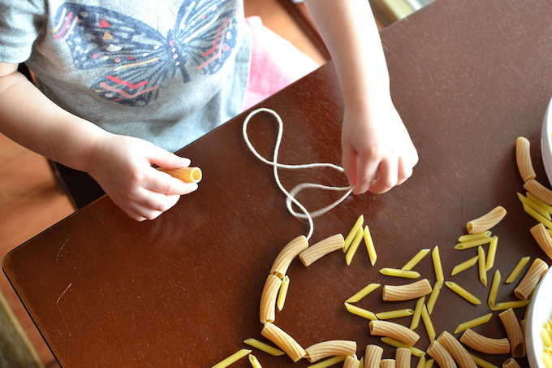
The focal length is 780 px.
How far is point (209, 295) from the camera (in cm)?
68.1
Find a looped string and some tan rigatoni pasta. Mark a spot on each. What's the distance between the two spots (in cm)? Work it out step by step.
Looped string: at (295, 167), depth ≈ 73.0 cm
Tan rigatoni pasta: at (485, 343), depth ≈ 66.7 cm
Gap in the image plane ≈ 22.1 cm
Depth gap = 73.0 − 66.7 = 6.3 cm
Total distance = √(gap in the image plane² + depth gap²) = √(22.1² + 6.3²) = 23.0 cm
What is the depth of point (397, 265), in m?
0.699
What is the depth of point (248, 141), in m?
0.741
